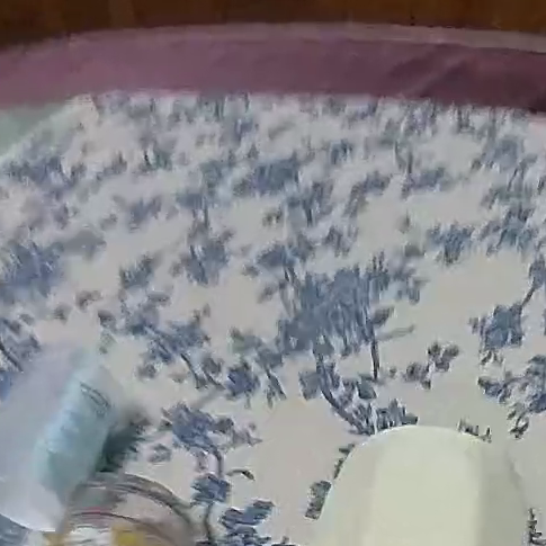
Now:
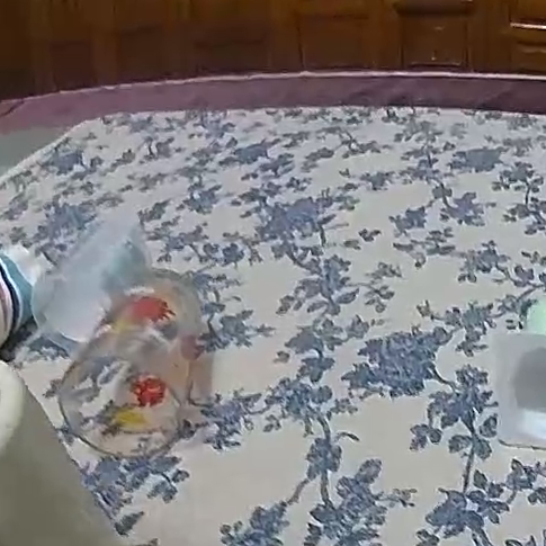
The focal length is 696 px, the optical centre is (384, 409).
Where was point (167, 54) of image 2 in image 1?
[190, 2]
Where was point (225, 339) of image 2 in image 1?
out of view
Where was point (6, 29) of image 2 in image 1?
out of view
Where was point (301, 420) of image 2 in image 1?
out of view
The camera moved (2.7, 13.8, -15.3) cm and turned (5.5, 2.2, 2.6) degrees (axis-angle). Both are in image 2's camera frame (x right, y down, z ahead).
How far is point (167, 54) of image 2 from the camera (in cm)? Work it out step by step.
Match in image 1: (190, 2)
Lens distortion: too large to triangulate
Depth by eye ≈ 143.5 cm
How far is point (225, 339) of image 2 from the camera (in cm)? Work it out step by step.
Match in image 1: out of view, so can't triangulate
Depth by eye ≈ 42.6 cm
